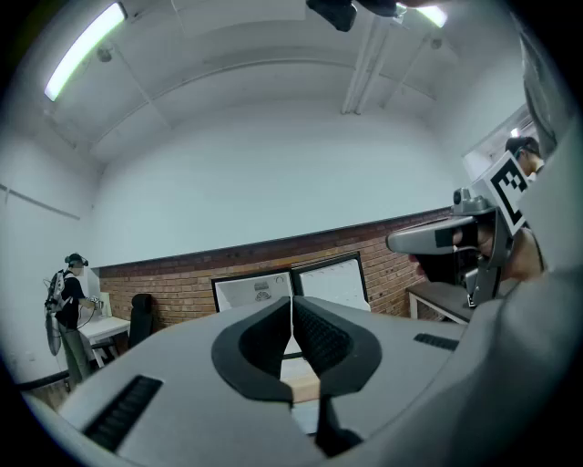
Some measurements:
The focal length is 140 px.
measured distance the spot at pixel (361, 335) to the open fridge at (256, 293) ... 0.864 m
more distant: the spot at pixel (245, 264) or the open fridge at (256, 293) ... The spot at pixel (245, 264)
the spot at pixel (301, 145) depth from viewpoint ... 1.134 m
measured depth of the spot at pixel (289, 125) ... 1.185 m
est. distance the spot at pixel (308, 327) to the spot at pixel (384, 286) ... 1.344 m
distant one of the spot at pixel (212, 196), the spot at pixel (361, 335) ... The spot at pixel (212, 196)
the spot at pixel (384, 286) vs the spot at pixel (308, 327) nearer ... The spot at pixel (308, 327)
